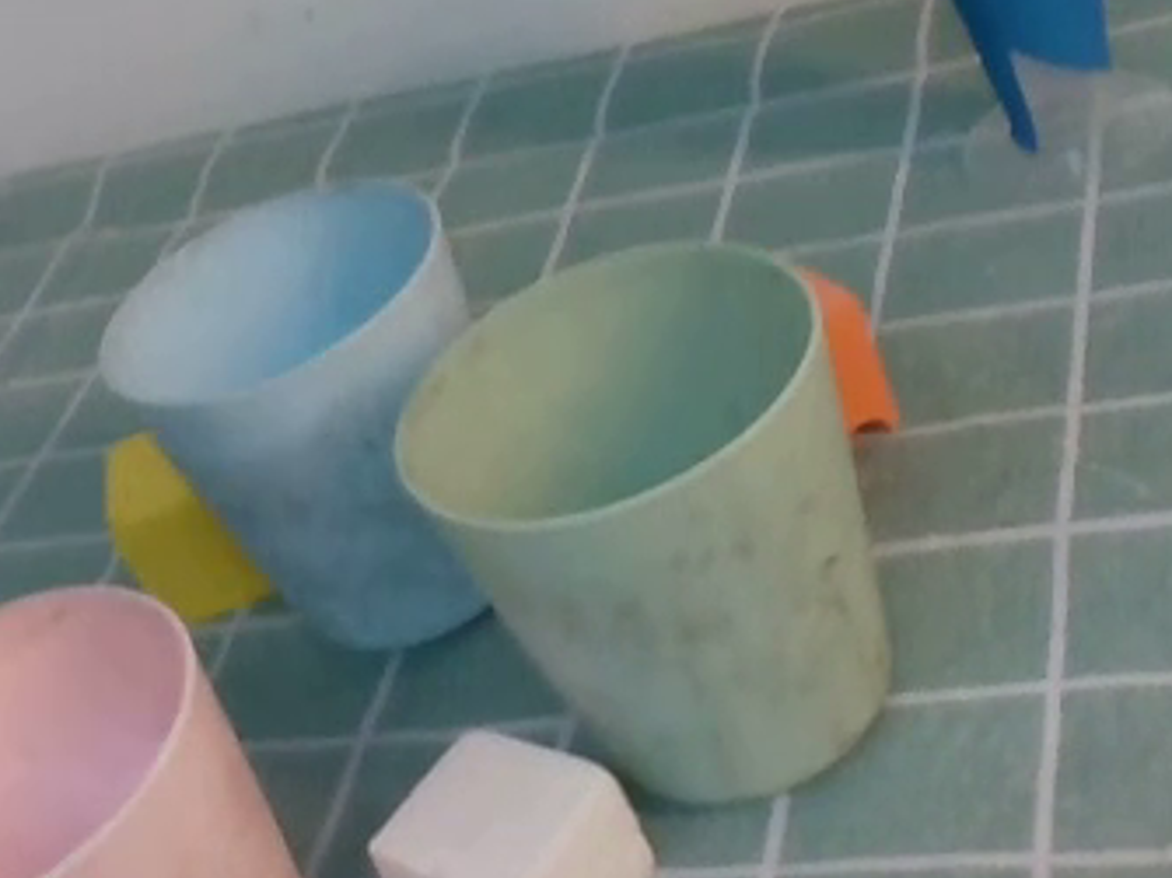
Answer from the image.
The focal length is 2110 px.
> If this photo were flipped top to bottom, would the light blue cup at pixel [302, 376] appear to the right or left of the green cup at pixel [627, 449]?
Left
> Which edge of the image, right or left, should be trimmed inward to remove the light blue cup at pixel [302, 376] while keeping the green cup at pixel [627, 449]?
Left
